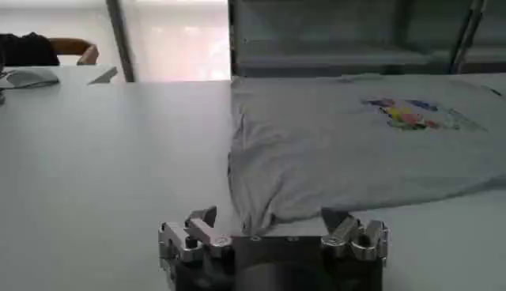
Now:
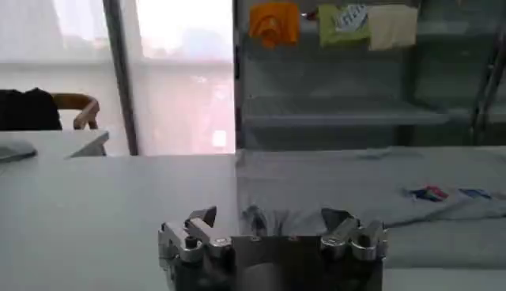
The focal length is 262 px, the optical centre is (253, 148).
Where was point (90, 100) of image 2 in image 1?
[88, 45]
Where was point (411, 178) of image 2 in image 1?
[373, 94]
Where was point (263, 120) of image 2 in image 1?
[256, 61]
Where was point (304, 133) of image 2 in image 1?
[297, 77]
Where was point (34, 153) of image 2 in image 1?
[57, 80]
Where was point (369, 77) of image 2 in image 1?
[361, 21]
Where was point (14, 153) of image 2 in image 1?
[43, 78]
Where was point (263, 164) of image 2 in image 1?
[253, 86]
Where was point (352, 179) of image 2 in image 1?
[324, 95]
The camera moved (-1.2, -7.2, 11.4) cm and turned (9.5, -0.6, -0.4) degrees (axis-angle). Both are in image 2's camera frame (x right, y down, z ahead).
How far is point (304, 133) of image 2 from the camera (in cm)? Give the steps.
In image 1: (297, 77)
Lens distortion: small
With the camera's turn undone = (297, 77) rotated by (-9.5, 0.6, 0.4) degrees = (299, 122)
Shift in y = 122 - 133 = -11 px
Pixels from centre = 122 - 148 = -26 px
Depth = (focal length * move down - pixels from centre * move ahead) / shift = (262 * (-7.2) - (-26) * 11.4) / (-11) = (-1886.4 - (-296.4)) / (-11) = -1590 / (-11) = 144.5 cm
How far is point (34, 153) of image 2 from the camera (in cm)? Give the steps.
In image 1: (57, 80)
Lens distortion: small
With the camera's turn undone = (57, 80) rotated by (-9.5, 0.6, 0.4) degrees = (67, 124)
Shift in x = 67 - 34 = 33 px
Pixels from centre = 67 - 253 = -186 px
Depth = (focal length * move right - pixels from centre * move ahead) / shift = (262 * (-1.2) - (-186) * 11.4) / 33 = (-314.4 - (-2120.4)) / 33 = 1806 / 33 = 54.7 cm
